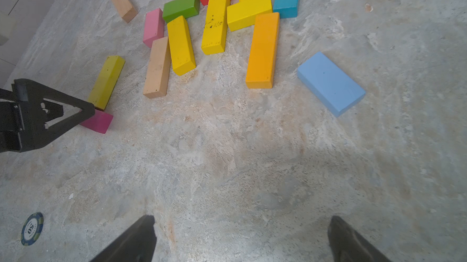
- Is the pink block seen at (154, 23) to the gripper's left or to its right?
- Left
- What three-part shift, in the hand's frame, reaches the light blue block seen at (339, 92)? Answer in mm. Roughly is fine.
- Right 92 mm; up 37 mm; forward 98 mm
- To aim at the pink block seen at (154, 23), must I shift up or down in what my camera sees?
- Up
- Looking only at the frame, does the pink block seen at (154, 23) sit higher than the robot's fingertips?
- Yes
